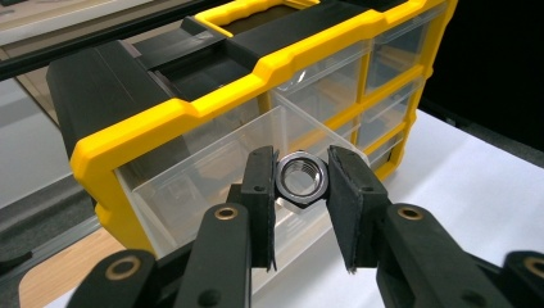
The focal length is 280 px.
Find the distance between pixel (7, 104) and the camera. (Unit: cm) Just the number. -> 108
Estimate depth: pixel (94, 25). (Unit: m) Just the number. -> 1.11
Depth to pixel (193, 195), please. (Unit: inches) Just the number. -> 7
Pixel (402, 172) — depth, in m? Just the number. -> 0.50
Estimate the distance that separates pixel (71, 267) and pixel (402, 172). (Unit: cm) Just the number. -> 60
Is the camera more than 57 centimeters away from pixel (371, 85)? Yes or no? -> no
